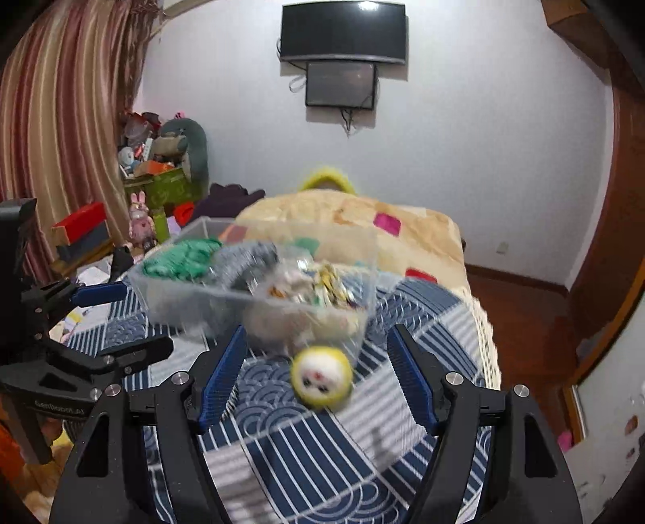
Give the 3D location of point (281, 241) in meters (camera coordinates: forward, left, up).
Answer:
(0.345, 0.048, 0.036)

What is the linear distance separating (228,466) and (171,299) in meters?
0.166

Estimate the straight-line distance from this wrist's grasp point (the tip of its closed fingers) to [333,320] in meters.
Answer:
0.058

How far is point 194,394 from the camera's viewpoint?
2.66 inches

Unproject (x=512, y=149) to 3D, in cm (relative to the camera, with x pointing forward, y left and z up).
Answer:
(104.3, -121.7, 72.9)

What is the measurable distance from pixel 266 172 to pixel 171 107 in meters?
1.029

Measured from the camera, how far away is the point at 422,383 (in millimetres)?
74

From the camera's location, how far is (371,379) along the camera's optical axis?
0.653ft

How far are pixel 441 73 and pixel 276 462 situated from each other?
167.1 cm

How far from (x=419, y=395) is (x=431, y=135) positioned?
151.9 cm

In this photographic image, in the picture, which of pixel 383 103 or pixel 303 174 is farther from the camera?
pixel 303 174

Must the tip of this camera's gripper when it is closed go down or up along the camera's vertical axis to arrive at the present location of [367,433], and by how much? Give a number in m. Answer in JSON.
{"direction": "down", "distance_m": 0.091}

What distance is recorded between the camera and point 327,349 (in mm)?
185

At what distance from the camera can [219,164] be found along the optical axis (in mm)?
1614

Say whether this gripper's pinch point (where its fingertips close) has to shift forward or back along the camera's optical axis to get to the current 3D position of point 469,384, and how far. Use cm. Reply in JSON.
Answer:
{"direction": "back", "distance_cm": 6.3}

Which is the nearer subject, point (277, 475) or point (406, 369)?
point (406, 369)

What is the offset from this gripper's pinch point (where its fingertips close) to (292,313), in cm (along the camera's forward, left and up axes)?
(6.1, 1.9, 0.1)

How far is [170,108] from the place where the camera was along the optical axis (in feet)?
4.680

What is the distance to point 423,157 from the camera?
127.6cm

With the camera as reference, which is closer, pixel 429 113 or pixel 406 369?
pixel 406 369

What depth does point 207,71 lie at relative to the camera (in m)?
1.236

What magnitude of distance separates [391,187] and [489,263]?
3.017 ft

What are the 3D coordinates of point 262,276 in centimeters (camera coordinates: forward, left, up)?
(20.1, 4.3, -0.7)

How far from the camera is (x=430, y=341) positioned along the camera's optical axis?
0.704 ft

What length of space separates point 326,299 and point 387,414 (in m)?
0.112

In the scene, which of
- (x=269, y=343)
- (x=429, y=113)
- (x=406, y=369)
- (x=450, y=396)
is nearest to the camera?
(x=450, y=396)

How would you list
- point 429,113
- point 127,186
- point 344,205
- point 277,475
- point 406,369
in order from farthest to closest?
point 127,186 > point 429,113 > point 344,205 > point 277,475 > point 406,369
